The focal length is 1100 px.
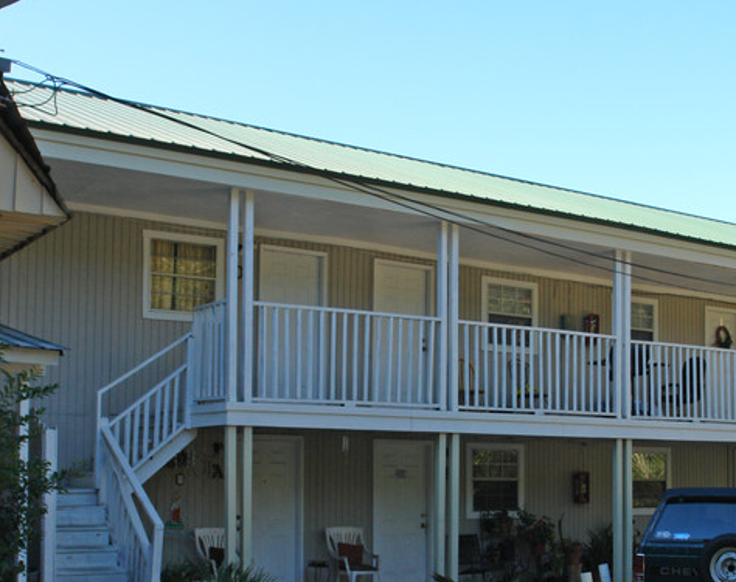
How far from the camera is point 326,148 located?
1732 centimetres

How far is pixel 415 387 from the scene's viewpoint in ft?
47.3

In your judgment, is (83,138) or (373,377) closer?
(83,138)

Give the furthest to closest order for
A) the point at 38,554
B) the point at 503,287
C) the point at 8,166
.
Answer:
the point at 503,287 > the point at 38,554 > the point at 8,166

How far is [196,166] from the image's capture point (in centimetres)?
1232

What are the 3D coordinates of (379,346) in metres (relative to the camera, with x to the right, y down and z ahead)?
(0.15, 0.69, 13.56)

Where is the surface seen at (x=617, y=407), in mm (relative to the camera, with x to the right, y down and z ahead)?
(3568, 1659, 15508)

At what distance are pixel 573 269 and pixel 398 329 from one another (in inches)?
144

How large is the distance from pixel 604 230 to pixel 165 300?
5.98m

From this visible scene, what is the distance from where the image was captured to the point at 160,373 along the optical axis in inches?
557

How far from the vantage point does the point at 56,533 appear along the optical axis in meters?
11.8

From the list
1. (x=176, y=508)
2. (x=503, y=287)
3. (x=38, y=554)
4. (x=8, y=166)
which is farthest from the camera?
(x=503, y=287)

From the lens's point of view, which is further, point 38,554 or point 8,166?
point 38,554

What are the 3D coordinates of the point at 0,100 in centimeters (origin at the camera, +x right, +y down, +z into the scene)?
(-176, -91, 565)

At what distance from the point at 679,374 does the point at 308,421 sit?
6.39m

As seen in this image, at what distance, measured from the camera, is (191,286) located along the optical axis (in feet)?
47.9

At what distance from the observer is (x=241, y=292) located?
14.0m

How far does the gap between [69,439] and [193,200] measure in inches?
126

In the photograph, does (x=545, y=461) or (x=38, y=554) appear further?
(x=545, y=461)

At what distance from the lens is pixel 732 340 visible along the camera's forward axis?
20.1 meters

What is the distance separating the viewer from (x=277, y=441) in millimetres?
14929

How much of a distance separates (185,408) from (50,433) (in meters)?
2.67

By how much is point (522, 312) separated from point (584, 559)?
4090 mm
